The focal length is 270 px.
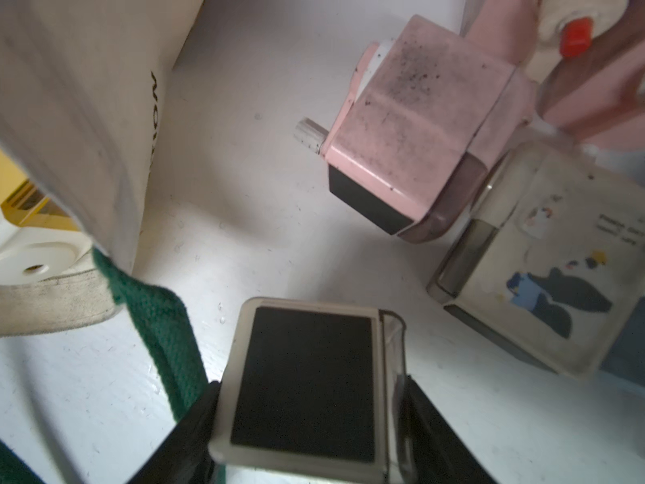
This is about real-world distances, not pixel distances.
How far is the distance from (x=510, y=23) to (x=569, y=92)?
0.04m

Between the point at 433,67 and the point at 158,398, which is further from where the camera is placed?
the point at 158,398

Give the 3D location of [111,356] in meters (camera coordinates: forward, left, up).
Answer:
(0.164, 0.132, -0.067)

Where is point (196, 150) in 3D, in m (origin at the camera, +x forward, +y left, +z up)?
(0.172, 0.082, 0.055)

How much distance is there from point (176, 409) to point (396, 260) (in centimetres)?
12.6

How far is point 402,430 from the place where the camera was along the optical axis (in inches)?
3.11

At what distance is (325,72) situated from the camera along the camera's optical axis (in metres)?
0.17

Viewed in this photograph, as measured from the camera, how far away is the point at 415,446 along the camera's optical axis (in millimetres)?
82

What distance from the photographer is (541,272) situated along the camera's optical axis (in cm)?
11.0

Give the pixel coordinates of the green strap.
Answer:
(162, 327)

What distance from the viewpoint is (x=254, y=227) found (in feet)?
0.55

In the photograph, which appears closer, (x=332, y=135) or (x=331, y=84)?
(x=332, y=135)

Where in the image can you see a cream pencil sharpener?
(303, 377)

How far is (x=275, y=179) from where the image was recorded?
0.552 ft

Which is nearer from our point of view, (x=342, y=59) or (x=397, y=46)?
(x=397, y=46)

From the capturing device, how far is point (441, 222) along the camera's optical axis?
0.11m

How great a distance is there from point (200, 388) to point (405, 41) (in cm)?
15.3

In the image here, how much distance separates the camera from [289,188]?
168 millimetres
